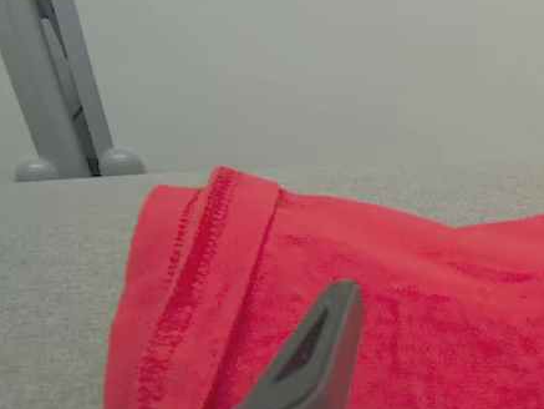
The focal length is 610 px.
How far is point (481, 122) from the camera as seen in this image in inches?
26.00

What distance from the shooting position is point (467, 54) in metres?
0.625

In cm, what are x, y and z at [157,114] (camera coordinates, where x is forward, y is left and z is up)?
(69.0, 10.8, 9.0)

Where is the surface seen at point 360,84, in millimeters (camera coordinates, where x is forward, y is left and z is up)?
(652, -90, 126)

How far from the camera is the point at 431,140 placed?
0.677 m

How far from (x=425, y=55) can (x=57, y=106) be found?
357 mm

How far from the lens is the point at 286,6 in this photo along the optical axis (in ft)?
2.039

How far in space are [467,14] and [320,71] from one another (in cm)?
16.0

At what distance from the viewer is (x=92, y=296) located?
292mm

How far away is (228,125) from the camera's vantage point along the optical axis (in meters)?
0.689

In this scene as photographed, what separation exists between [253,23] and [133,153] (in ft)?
0.621

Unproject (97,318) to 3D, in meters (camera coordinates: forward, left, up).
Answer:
(0.279, 0.067, -0.046)

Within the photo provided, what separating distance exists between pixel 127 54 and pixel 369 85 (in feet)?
0.748

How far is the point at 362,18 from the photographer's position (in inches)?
24.38

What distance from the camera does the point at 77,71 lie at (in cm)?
66.9

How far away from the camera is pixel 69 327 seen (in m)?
0.275
